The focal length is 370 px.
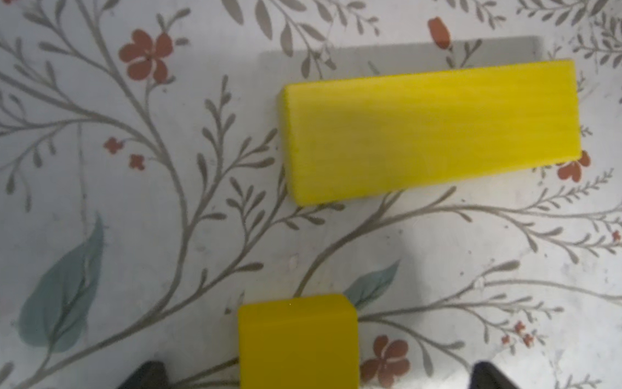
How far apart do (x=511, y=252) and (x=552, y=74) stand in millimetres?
54

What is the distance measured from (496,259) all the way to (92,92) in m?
0.13

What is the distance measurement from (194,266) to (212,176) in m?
0.02

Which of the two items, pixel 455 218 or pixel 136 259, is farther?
pixel 455 218

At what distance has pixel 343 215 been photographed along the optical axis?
0.11 meters

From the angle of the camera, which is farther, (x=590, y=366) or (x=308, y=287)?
(x=590, y=366)

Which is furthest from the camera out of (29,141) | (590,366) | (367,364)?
(590,366)

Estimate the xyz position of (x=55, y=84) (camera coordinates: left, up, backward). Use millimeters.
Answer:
(62, 25, -90)

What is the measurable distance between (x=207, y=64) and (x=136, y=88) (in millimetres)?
19

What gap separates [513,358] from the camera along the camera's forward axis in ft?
0.42

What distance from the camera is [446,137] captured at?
0.10m

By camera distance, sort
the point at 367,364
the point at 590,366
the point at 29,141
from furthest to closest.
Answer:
1. the point at 590,366
2. the point at 367,364
3. the point at 29,141

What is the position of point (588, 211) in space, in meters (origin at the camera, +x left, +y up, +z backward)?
(-0.098, -0.005, -0.130)

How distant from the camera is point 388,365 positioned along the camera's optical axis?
116 mm

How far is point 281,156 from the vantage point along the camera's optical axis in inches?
4.07

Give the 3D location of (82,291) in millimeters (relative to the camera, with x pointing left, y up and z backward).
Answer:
(57, -23, -95)

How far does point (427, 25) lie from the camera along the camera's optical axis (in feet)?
0.36

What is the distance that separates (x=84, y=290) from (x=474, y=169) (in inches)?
4.19

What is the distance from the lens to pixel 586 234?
0.428ft

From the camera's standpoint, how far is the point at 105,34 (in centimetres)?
9.1

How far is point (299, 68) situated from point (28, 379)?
0.10 metres

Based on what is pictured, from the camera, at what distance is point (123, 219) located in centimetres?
9.6
